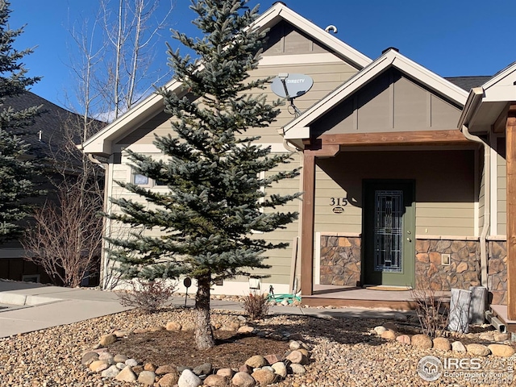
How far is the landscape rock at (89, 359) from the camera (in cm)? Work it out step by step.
Edge pixels: (81, 362), (97, 353)
True size ≈ 17.9 cm
Size in the image = sqrt((97 - 81)^2 + (362 - 353)^2) = 18 px
Focal length ≈ 470 px
Depth = focal length * true size / size in the image = 470 * 17.9 / 18 = 467.4 cm
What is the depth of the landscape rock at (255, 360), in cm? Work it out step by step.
Edge pixels: (244, 363), (265, 359)
True size ≈ 19.4 cm
Size in the image = sqrt((265 - 244)^2 + (363 - 359)^2) = 21 px
Depth = focal length * true size / size in the image = 470 * 19.4 / 21 = 434.2 cm
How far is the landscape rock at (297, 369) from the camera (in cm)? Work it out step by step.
Edge pixels: (290, 368), (305, 370)
True size ≈ 14.2 cm
Size in the image = sqrt((305 - 290)^2 + (370 - 368)^2) = 15 px
Depth = focal length * true size / size in the image = 470 * 14.2 / 15 = 444.9 cm
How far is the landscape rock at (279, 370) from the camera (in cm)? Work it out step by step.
Edge pixels: (282, 361), (282, 377)
True size ≈ 14.2 cm
Size in the image = 377 - 361 = 16 px
Depth = focal length * true size / size in the image = 470 * 14.2 / 16 = 417.1 cm
